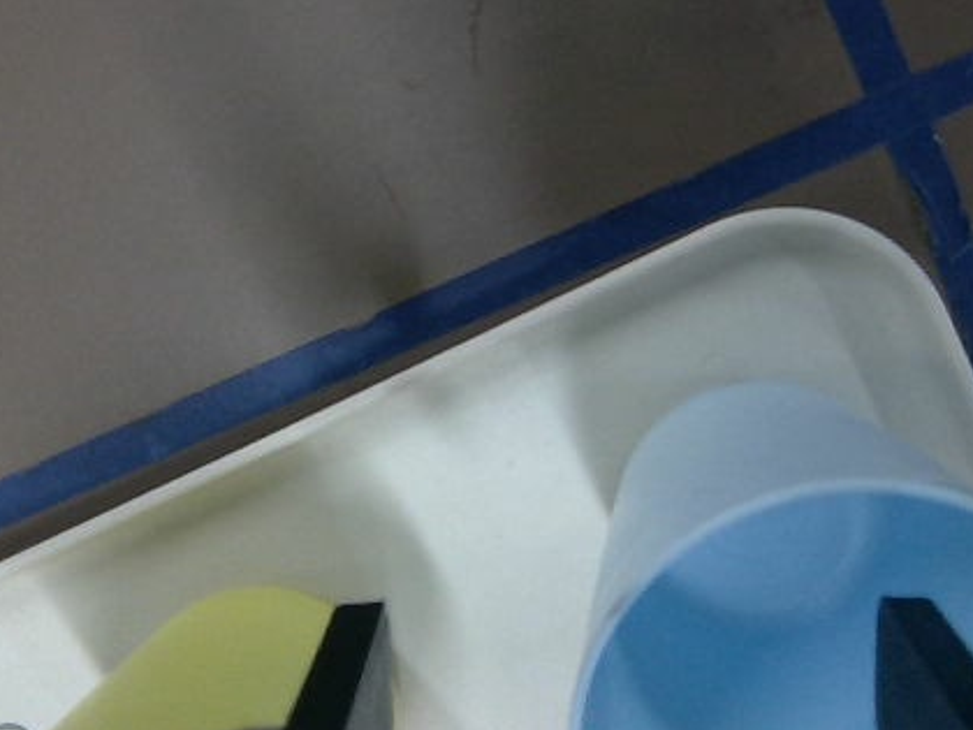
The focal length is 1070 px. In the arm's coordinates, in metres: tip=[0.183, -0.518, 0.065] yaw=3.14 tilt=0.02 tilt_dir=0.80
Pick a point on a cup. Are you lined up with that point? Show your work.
Cup: at (758, 645)
Where the gripper would land: (612, 496)
Gap right in the picture ~ 0.029 m
Gap up in the picture ~ -0.031 m
Picture right, in the arm's axes = (cos(yaw), sin(yaw)) = (cos(3.14), sin(3.14)) = (-1.000, 0.002)
Picture up, in the arm's axes = (-sin(yaw), cos(yaw)) = (-0.002, -1.000)
Move = gap right * picture right + gap up * picture up = 0.029 * (-1.000, 0.002) + (-0.031) * (-0.002, -1.000) = (-0.029, 0.031) m
Target = tip + move = (0.183, -0.518) + (-0.029, 0.031) = (0.154, -0.487) m
Length of the move = sqrt((-0.029)**2 + 0.031**2) = 0.042 m
Lined up (within 0.02 m)? 0.042 >= 0.02, so no
